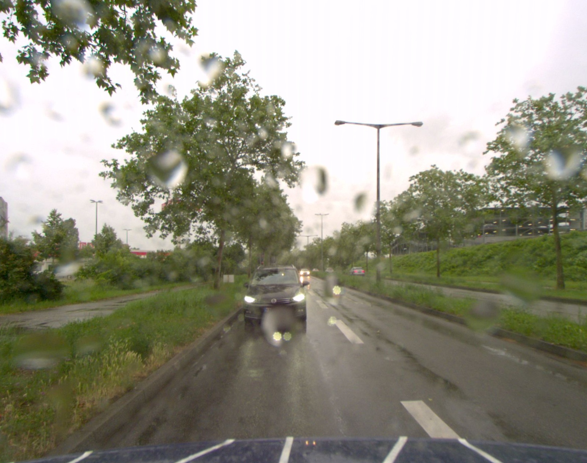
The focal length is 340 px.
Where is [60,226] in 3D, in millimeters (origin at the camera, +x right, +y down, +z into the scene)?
(-18870, -312, 27196)

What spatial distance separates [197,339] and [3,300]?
10.8m

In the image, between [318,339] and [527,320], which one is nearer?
[318,339]

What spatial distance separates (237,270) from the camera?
5886cm

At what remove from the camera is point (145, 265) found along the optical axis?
2577 centimetres

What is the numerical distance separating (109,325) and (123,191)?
6.67m

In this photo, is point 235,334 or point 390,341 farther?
point 235,334

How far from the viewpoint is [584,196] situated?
15963 mm

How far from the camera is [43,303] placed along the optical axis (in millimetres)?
14399

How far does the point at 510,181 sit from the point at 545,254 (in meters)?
21.3

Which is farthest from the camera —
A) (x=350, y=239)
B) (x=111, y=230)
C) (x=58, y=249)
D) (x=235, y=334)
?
(x=350, y=239)

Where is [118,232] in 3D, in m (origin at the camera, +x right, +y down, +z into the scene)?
(-18.39, 0.26, 35.17)

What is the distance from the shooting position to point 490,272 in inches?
1678

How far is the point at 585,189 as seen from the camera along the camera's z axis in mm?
18143

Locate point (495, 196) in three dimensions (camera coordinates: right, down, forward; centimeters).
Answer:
(1326, -219, 2263)

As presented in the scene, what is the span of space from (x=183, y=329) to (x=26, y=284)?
36.0 feet

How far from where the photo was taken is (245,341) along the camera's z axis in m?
7.56

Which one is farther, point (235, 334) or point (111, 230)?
point (111, 230)

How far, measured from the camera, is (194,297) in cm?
1171

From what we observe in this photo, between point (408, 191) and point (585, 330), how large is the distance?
3182cm

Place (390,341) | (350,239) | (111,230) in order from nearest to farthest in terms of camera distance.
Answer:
(390,341), (111,230), (350,239)

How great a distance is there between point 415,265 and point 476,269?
29.7 m

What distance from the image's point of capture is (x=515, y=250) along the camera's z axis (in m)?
44.7
